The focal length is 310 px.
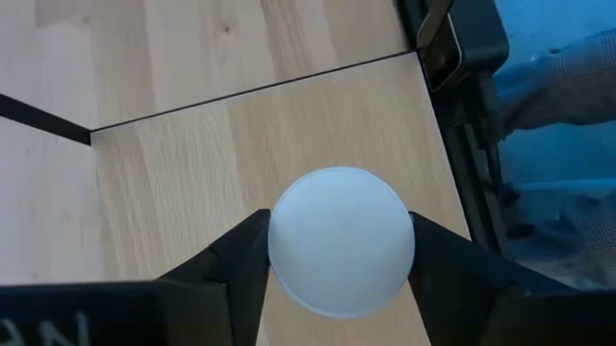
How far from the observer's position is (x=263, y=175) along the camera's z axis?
0.561 feet

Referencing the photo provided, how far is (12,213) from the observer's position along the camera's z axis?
9.24 inches

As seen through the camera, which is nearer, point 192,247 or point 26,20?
point 192,247

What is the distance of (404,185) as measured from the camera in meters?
0.163

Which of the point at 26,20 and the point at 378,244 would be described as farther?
the point at 26,20

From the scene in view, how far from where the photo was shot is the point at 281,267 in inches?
3.74

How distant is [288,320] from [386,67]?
146 millimetres

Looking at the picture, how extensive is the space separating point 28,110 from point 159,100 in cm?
9.4

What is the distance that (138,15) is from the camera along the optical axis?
0.827 feet

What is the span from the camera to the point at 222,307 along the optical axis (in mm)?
62

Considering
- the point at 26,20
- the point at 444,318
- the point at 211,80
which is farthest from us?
the point at 26,20

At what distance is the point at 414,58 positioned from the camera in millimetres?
173

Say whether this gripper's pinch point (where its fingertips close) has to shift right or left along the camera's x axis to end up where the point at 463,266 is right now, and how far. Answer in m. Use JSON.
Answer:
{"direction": "right", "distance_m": 0.024}

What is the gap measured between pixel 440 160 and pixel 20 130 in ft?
1.024

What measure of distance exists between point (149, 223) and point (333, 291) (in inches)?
4.98

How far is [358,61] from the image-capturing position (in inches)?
8.89

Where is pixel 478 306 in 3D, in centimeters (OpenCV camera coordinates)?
(3.5, 2.7, 6.5)

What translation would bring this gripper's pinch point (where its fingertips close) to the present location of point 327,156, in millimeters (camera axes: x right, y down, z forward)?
(-1, -30, 60)

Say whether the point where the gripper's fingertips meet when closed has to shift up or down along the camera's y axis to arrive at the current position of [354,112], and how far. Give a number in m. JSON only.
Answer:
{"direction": "up", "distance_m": 0.054}

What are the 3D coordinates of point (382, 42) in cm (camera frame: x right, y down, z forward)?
(5.2, -9.8, 22.7)

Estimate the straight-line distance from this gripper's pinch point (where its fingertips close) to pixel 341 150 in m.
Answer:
0.068

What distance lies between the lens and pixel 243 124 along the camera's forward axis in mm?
177

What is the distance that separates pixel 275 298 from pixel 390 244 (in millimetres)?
90

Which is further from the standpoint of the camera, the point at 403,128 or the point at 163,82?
the point at 163,82

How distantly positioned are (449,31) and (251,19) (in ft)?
0.484

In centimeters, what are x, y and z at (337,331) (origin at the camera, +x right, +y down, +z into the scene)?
(1.3, 7.7, 15.4)

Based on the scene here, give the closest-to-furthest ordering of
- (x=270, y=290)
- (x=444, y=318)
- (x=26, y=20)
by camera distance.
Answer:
(x=444, y=318)
(x=270, y=290)
(x=26, y=20)
